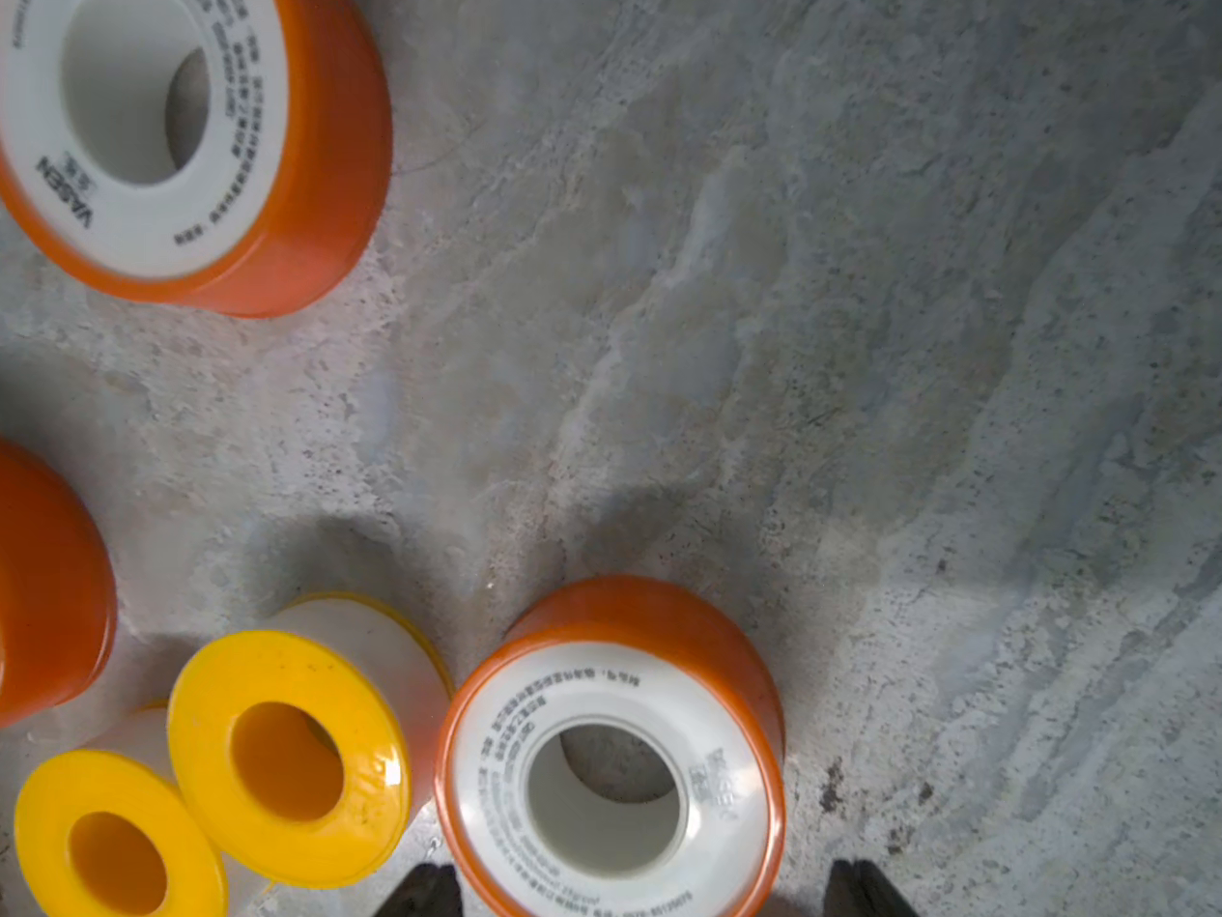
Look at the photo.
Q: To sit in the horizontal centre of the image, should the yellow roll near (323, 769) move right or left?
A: right
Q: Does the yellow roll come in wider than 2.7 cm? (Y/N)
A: Y
